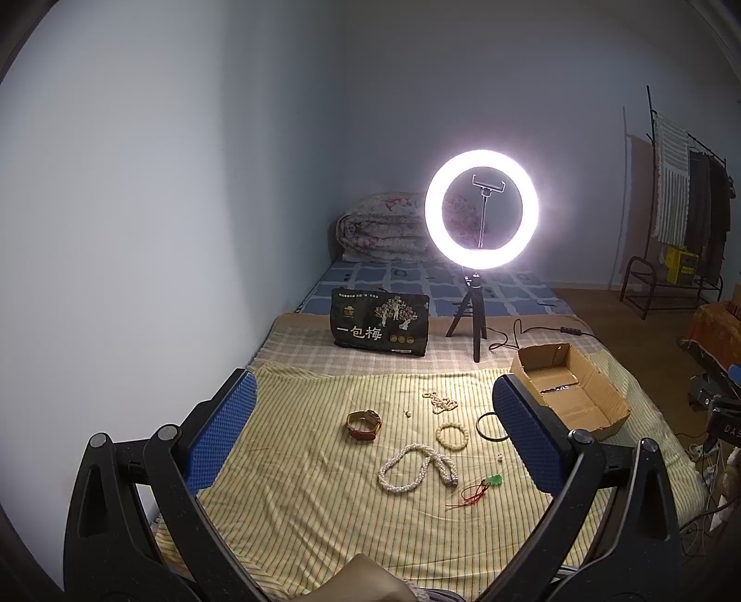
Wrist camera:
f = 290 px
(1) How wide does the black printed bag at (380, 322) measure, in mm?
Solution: roughly 147 millimetres
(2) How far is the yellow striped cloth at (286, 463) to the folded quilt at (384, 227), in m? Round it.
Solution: My estimate is 1.14 metres.
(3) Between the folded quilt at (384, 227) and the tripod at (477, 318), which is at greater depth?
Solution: the folded quilt
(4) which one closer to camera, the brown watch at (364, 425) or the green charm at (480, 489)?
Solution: The green charm sits closer.
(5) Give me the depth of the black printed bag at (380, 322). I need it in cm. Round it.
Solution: About 66 centimetres from the camera.
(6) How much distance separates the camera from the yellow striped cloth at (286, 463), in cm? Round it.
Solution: I'd estimate 38 centimetres.
